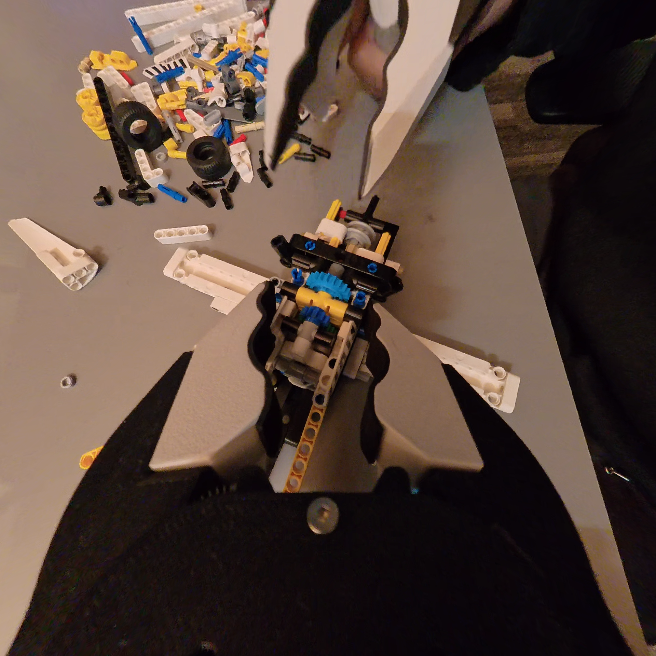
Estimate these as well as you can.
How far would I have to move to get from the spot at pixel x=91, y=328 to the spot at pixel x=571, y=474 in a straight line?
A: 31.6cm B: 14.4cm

A

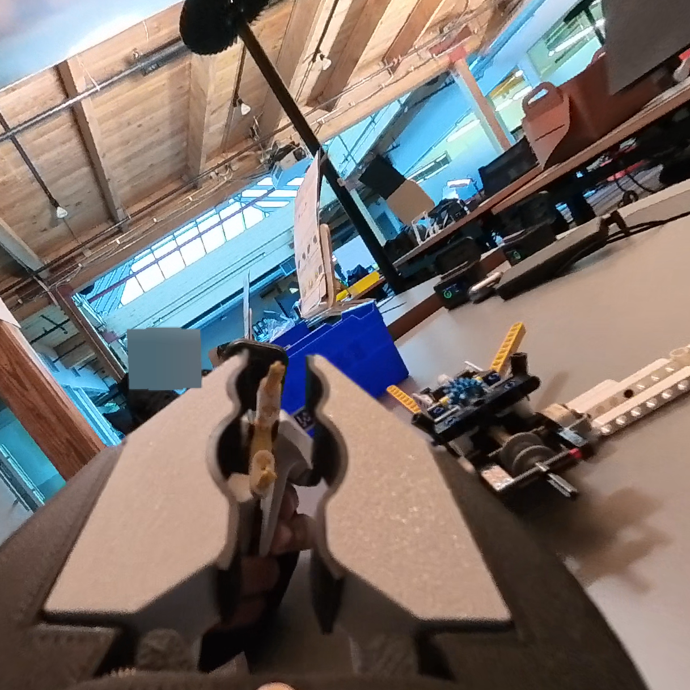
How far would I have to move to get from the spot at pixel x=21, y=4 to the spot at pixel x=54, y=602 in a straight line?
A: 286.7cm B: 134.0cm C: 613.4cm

A

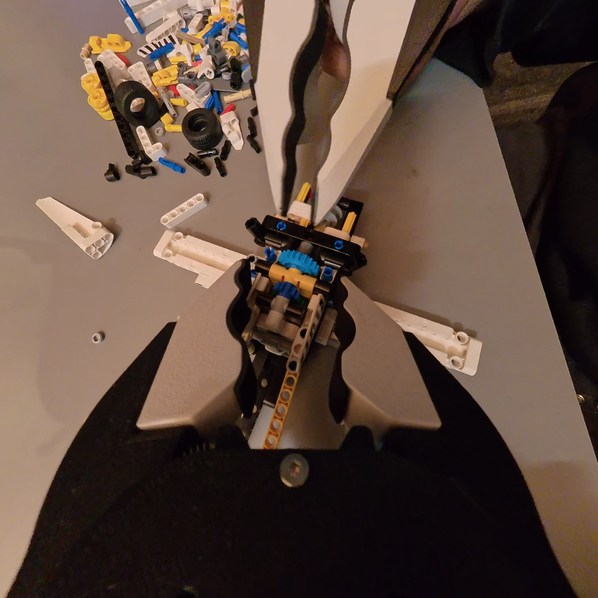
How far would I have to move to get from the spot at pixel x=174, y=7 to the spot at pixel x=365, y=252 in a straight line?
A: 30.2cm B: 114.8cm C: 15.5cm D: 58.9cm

A

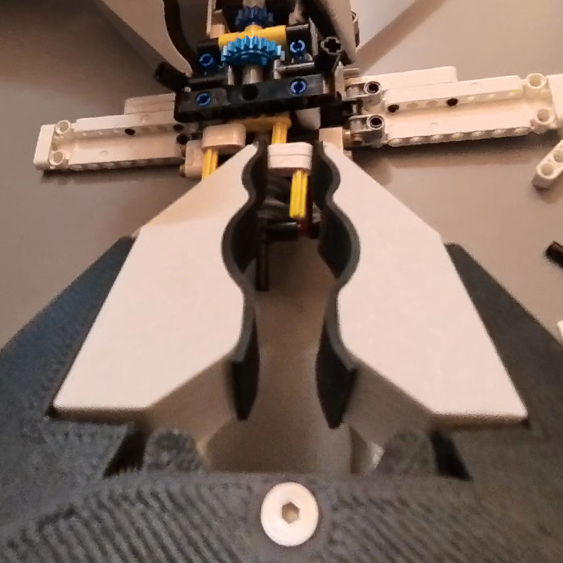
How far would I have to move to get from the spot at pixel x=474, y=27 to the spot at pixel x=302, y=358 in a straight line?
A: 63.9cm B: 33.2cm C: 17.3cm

C

